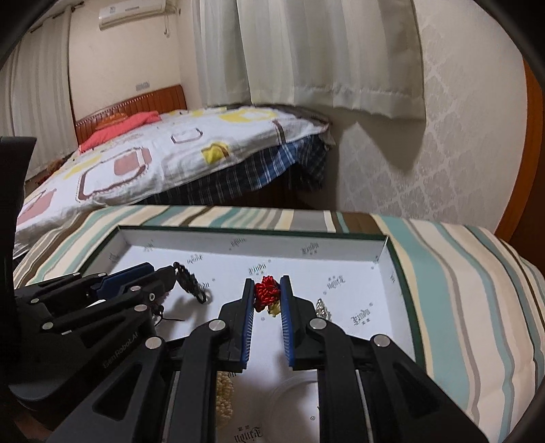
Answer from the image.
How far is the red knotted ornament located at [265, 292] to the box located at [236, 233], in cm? 10.5 cm
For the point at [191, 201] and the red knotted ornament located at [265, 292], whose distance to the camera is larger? The point at [191, 201]
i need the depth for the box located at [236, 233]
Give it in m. 0.206 m
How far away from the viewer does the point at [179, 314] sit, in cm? 16.7 cm
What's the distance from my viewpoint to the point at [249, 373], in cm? 12.6 cm
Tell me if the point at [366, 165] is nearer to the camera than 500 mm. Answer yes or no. No
